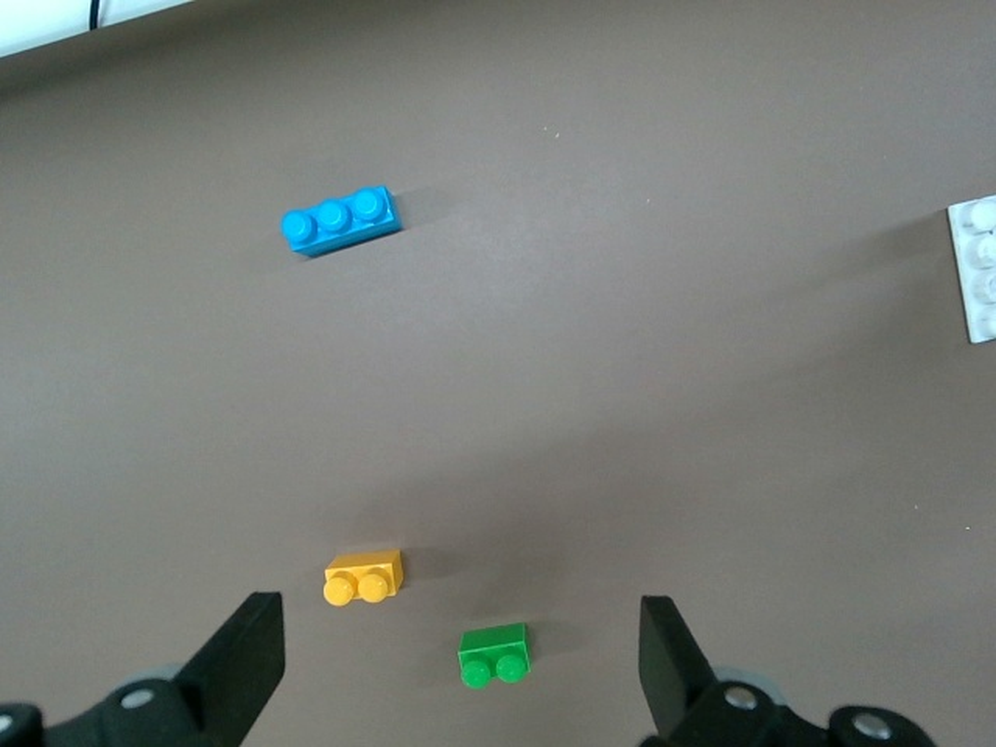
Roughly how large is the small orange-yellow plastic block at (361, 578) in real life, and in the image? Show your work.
Physical size ≈ 6.7 cm
Endpoints: (326, 582), (402, 574)
Size in the image = √((402 - 326)² + (582 - 574)²) = 76 px
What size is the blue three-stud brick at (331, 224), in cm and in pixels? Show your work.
Physical size ≈ 9.6 cm
Endpoints: (287, 239), (394, 205)
Size in the image = √((394 - 287)² + (239 - 205)²) = 112 px
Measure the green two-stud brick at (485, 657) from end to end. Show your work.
Physical size ≈ 6.3 cm
Endpoints: (459, 662), (528, 650)
Size in the image = √((528 - 459)² + (662 - 650)²) = 70 px
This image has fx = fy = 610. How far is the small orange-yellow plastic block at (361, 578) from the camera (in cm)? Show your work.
Distance from the camera = focal length × physical size / size in the image = 610 × 6.7 / 76 = 53.8 cm
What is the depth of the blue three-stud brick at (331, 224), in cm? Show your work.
Distance from the camera = focal length × physical size / size in the image = 610 × 9.6 / 112 = 52.3 cm
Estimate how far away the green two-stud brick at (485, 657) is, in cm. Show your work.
Distance from the camera = focal length × physical size / size in the image = 610 × 6.3 / 70 = 54.9 cm
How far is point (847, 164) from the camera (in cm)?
54.3
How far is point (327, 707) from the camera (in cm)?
59.7
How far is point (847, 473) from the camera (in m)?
0.565
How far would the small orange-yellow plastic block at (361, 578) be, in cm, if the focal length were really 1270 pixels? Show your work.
Distance from the camera = focal length × physical size / size in the image = 1270 × 6.7 / 76 = 112.0 cm
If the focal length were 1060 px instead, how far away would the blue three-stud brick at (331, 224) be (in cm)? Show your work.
Distance from the camera = focal length × physical size / size in the image = 1060 × 9.6 / 112 = 90.9 cm
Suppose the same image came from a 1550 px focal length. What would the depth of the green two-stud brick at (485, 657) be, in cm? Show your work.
Distance from the camera = focal length × physical size / size in the image = 1550 × 6.3 / 70 = 139.5 cm
